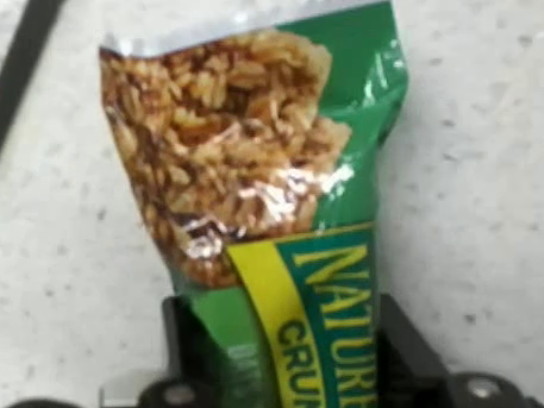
Input: What's the camera-distance offset of point (13, 123) beyond point (145, 104), in centimetres? Reply in plain English.
Output: Subtracting the depth of point (145, 104) from that of point (13, 123) gives 4 cm.
Input: Point (352, 92) and point (32, 240): how much farther off is the second one, in centimetres? Reply in plain English.
Output: The additional distance from the camera to point (32, 240), beyond point (352, 92), is 5 cm.
Input: What's the depth of point (477, 364) in this frame, in centimetres? Reply in plain English.
Output: Point (477, 364) lies at roughly 19 cm from the camera.
Input: depth from camera for point (466, 182)
In centimetres, please. Reply in plain English.
Output: From the lens, point (466, 182) is about 18 cm away.
Input: How far off is point (137, 124) from whoever took this picture, in centimetres? Reply in plain English.
Output: The camera's distance to point (137, 124) comes out to 14 cm.
Input: For the log: distance between point (477, 364) and point (145, 104), in centimetres? Reply in plain English.
Output: The direct distance between point (477, 364) and point (145, 104) works out to 9 cm.
Input: how far away is point (13, 123) from point (32, 240)
In centimetres, please. Reply in plain English.
Output: Going straight from point (32, 240) to point (13, 123) covers 3 cm.
Input: What distance separates point (352, 92) from point (137, 124), in centimetres? Reply in plain English.
Output: The straight-line distance between point (352, 92) and point (137, 124) is 4 cm.
